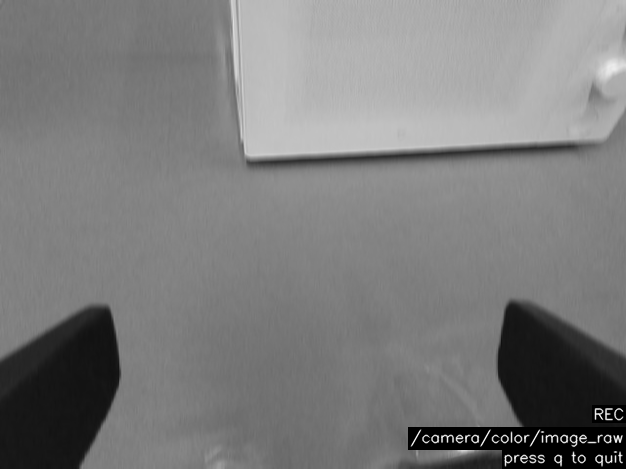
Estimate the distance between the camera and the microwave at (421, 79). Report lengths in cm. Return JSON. {"answer_cm": 60.7}
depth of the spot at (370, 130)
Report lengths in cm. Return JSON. {"answer_cm": 65.4}
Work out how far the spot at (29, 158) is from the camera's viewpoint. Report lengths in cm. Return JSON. {"answer_cm": 67.9}
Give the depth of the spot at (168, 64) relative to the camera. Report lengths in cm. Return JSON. {"answer_cm": 81.8}
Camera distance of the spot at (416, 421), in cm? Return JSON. {"answer_cm": 48.9}
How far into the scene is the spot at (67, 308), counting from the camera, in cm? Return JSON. {"answer_cm": 54.8}
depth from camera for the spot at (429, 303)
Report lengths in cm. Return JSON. {"answer_cm": 57.2}
